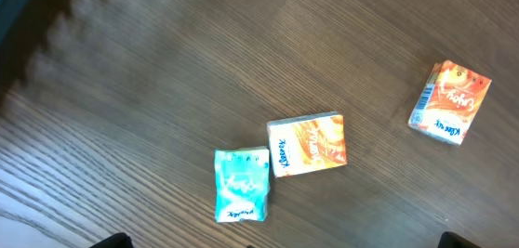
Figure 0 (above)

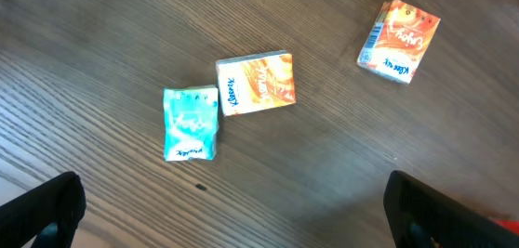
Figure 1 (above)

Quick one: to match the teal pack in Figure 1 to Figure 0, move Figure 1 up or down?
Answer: Down
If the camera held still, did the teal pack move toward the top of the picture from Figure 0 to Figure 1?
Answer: Yes
